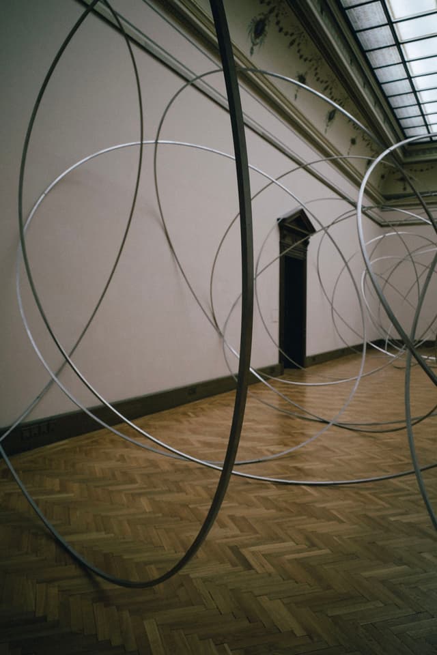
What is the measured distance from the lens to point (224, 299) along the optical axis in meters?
6.78

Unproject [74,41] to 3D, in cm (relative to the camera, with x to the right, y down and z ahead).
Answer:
(-129, -255, 425)

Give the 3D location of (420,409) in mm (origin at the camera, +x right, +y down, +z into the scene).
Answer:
(2504, 1021, 5922)

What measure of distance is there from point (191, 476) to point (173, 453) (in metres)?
0.57

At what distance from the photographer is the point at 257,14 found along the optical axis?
6758 millimetres

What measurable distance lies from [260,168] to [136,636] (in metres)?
7.21

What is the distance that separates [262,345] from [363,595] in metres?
6.22

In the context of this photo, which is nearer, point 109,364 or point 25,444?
point 25,444

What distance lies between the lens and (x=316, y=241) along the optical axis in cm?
1046

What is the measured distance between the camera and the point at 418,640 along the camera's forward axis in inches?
65.7

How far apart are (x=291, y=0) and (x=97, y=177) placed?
4529 mm

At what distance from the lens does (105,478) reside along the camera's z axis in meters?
3.26

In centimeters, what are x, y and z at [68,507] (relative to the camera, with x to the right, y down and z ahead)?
(-87, 105, 277)

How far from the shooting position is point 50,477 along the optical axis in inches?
129

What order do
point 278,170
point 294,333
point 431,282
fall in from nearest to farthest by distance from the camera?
point 278,170 → point 294,333 → point 431,282

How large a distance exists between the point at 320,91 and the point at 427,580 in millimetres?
9361

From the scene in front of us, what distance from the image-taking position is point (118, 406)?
4.84m

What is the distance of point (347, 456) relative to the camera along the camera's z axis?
3.89 m

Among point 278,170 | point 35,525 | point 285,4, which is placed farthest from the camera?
point 278,170

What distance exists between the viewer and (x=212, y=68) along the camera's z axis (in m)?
6.21

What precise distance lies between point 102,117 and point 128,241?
1.22m

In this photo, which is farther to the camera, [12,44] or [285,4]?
[285,4]

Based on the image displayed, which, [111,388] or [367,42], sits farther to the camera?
[367,42]
